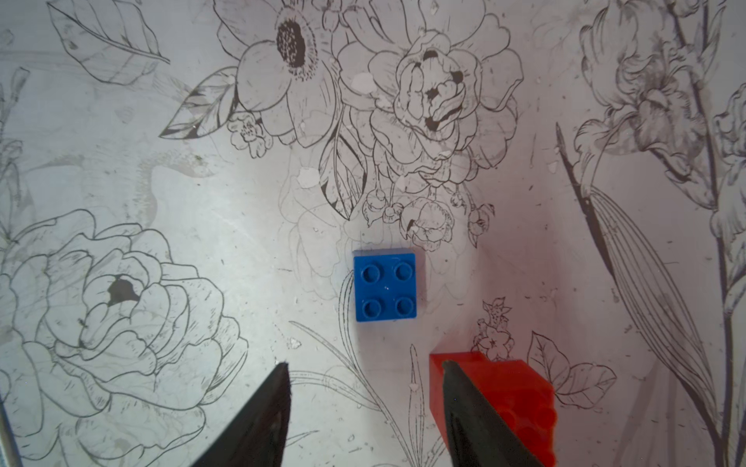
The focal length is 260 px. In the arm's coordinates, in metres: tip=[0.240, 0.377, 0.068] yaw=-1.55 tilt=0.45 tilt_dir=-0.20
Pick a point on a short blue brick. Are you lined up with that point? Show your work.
Short blue brick: pixel (385, 287)
Where the gripper would land: (358, 320)
Offset right in the picture: about 0.011 m
Offset up in the picture: about 0.023 m
Picture right, in the arm's axes = (cos(yaw), sin(yaw)) = (cos(-1.55), sin(-1.55)) = (0.021, -1.000)
Picture up, in the arm's axes = (-sin(yaw), cos(yaw)) = (1.000, 0.021)
Move = offset right * picture right + offset up * picture up = 0.011 * (0.021, -1.000) + 0.023 * (1.000, 0.021) = (0.023, -0.011) m
Target = tip + move = (0.240, 0.377) + (0.023, -0.011) = (0.263, 0.366) m
Length of the move = sqrt(0.023^2 + (-0.011)^2) = 0.025 m
Lined up (within 0.02 m)? 0.025 >= 0.02, so no
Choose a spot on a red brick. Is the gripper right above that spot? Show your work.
Red brick: pixel (521, 392)
Where the gripper would land: (358, 320)
Offset right in the picture: about 0.063 m
Offset up in the picture: about -0.011 m
Picture right, in the arm's axes = (cos(yaw), sin(yaw)) = (cos(-1.55), sin(-1.55)) = (0.021, -1.000)
Picture up, in the arm's axes = (-sin(yaw), cos(yaw)) = (1.000, 0.021)
Move = offset right * picture right + offset up * picture up = 0.063 * (0.021, -1.000) + (-0.011) * (1.000, 0.021) = (-0.010, -0.063) m
Target = tip + move = (0.240, 0.377) + (-0.010, -0.063) = (0.230, 0.314) m
Length of the move = sqrt((-0.010)^2 + (-0.063)^2) = 0.064 m
Lined up (within 0.02 m)? 0.064 >= 0.02, so no
